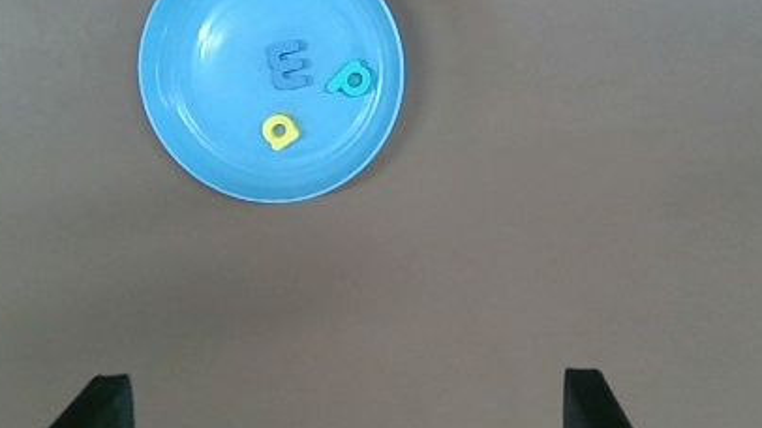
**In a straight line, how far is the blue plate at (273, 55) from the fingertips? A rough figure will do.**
416 mm

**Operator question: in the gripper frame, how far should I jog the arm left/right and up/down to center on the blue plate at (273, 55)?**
86 mm to the left, 70 mm up

